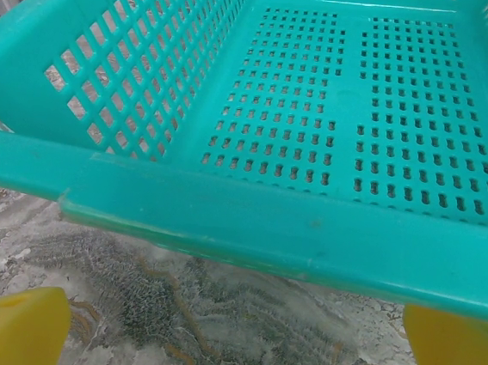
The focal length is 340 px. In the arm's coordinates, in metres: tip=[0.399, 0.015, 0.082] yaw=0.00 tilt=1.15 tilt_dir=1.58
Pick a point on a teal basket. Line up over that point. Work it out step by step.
Teal basket: pixel (235, 222)
Going straight down, the gripper lands at: (235, 306)
Gap right in the picture ≈ 0.001 m
Gap up in the picture ≈ 0.002 m
Picture right, in the arm's axes = (cos(yaw), sin(yaw)) = (cos(0.00), sin(0.00)) = (1.000, 0.000)
Picture up, in the arm's axes = (-sin(yaw), cos(yaw)) = (0.000, 1.000)
Move = gap right × picture right + gap up × picture up = 0.001 × (1.000, 0.000) + 0.002 × (0.000, 1.000) = (0.001, 0.002) m
Target = tip + move = (0.399, 0.015) + (0.001, 0.002) = (0.400, 0.017) m
Length of the move = √(0.001² + 0.002²) = 0.002 m
Lined up before moving (within 0.02 m)? 0.002 < 0.02, so yes
